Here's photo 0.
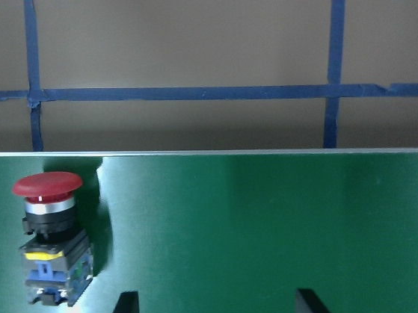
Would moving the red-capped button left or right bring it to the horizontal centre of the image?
right

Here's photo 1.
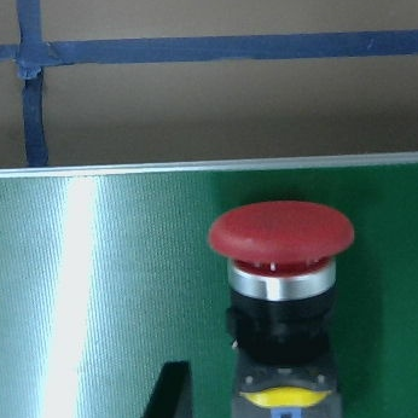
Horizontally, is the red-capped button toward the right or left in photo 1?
right

